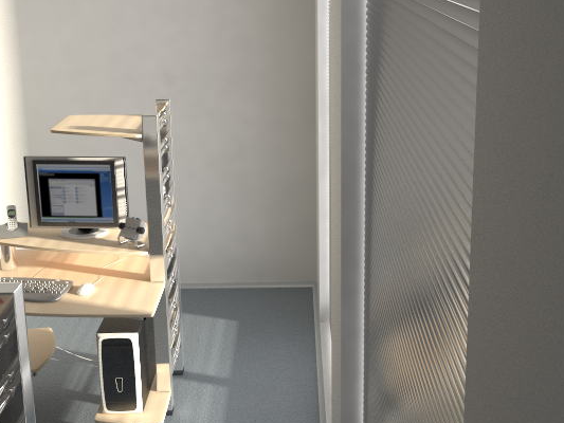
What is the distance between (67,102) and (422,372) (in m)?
5.20

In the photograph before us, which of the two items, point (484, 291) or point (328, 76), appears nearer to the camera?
point (484, 291)

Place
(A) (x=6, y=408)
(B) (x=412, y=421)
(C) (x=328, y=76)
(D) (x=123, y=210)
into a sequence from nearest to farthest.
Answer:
(B) (x=412, y=421) < (A) (x=6, y=408) < (D) (x=123, y=210) < (C) (x=328, y=76)

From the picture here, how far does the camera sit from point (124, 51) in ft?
20.4

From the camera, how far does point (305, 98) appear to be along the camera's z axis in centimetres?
628

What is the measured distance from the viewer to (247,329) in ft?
19.4

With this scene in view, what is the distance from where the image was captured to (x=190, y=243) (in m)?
6.57

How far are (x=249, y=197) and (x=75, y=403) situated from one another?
203cm

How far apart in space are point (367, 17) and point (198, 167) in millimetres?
3960

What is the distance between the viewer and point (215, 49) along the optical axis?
6.20 m

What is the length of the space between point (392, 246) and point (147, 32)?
15.0 ft

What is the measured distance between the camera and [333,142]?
323 cm

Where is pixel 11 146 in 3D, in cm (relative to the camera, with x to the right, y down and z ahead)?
(-183, -44, 640)

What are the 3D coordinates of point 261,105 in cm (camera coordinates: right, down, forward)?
(-13, -71, 630)

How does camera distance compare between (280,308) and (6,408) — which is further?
(280,308)

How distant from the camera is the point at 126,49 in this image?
20.4 feet

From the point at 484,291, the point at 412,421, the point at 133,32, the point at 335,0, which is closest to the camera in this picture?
the point at 484,291

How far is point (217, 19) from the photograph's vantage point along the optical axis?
615 cm

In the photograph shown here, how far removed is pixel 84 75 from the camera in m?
6.26

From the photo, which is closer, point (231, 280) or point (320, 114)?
point (320, 114)

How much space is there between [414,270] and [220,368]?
395cm

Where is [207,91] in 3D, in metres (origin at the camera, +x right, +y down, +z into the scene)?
(-0.49, -0.80, 6.28)

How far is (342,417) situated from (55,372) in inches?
113
